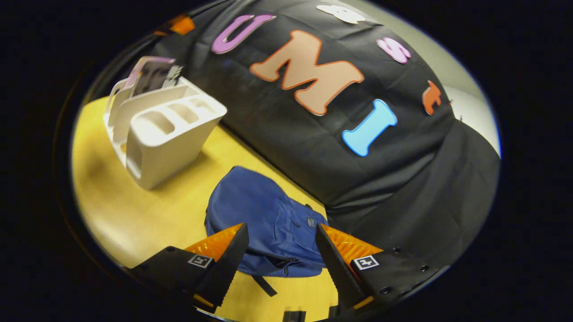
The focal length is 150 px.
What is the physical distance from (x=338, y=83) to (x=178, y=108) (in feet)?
1.790

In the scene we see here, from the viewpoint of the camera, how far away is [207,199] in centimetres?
30.5

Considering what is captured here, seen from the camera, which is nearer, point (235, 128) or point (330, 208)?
point (235, 128)

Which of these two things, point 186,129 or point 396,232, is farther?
point 396,232

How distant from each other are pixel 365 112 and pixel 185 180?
70.7 cm

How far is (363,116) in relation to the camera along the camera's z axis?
52.7 centimetres

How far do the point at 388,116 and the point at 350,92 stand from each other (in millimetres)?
239

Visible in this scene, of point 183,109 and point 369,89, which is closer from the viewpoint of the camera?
point 183,109

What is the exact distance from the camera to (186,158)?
29.2 centimetres

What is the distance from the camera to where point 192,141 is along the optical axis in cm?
26.2

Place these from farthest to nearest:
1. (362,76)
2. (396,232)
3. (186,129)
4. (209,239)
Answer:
(396,232) > (362,76) > (186,129) > (209,239)

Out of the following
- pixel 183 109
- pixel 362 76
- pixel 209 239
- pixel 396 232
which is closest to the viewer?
pixel 209 239

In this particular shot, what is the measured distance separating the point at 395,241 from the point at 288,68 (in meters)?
1.123

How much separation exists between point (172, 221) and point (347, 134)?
68.6cm

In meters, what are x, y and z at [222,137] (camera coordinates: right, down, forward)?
(-0.286, -0.136, 0.582)

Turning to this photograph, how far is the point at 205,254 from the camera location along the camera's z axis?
70 mm

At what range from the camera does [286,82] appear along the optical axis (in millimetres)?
476

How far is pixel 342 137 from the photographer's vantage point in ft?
1.925

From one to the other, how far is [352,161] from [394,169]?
10.92 inches

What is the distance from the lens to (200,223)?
245mm

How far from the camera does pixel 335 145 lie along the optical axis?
0.608m

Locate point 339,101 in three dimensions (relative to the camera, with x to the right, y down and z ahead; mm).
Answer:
(217, -292, 501)

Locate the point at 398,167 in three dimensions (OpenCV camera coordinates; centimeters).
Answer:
(62.2, 2.0, 61.6)
